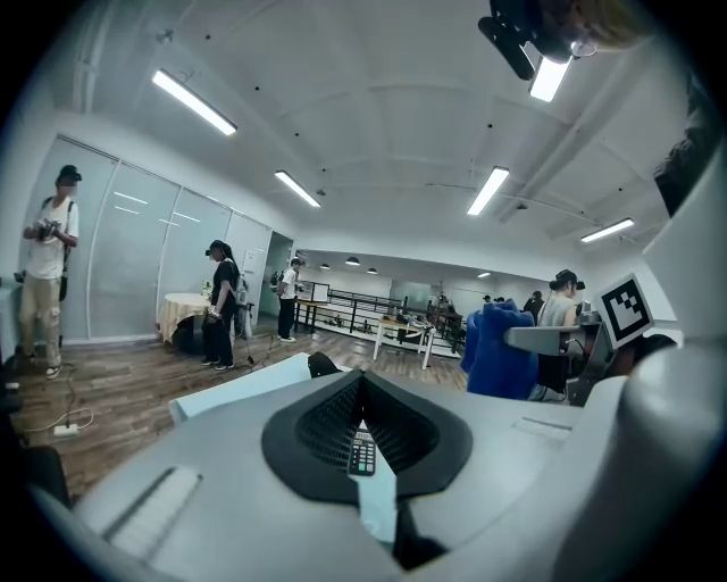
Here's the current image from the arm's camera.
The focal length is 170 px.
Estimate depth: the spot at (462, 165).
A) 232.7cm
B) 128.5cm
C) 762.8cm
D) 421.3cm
A) 232.7cm
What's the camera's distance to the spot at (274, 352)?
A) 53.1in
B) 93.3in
B) 93.3in
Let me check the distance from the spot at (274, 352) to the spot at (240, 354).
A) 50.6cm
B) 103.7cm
A) 50.6cm
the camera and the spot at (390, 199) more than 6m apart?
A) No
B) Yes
A) No
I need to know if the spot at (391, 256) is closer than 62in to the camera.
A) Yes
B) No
B) No
